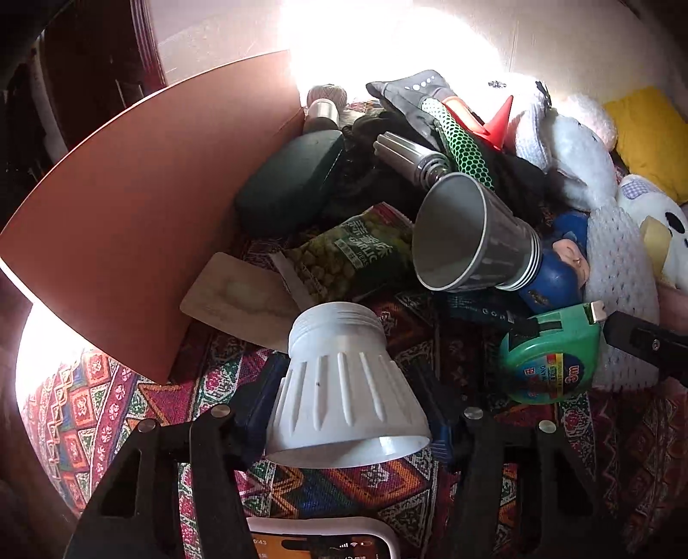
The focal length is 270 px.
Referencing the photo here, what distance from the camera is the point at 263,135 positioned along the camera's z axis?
218 millimetres

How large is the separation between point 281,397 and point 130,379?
171 mm

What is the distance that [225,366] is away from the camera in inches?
6.10

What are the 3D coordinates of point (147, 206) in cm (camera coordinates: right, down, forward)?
(-11.1, -4.8, 11.4)

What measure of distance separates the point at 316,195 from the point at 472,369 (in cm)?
17.4

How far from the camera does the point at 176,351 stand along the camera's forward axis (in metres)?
0.152

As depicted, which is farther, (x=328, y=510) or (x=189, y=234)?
(x=189, y=234)

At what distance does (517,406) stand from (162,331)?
22.3cm

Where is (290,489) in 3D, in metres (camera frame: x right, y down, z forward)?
(-0.030, 0.109, 0.113)

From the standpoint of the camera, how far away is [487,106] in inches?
6.66

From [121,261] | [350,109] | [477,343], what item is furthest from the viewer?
[350,109]

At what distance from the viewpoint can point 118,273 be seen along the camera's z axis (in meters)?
0.101

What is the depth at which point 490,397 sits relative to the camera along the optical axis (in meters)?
0.130

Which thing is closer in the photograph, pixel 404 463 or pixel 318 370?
pixel 318 370

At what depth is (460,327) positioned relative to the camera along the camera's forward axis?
158mm

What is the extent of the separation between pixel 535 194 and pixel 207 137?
0.256 m

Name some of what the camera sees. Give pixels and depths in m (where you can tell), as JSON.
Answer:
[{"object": "flat card", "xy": [236, 296]}, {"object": "phone", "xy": [323, 542]}, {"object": "green snack packet", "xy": [356, 254]}, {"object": "white plastic cone", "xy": [344, 387], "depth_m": 0.078}, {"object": "patterned cloth", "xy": [344, 477], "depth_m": 0.115}, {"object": "cardboard box", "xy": [128, 206], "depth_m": 0.100}]

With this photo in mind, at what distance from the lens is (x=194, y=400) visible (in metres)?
0.143
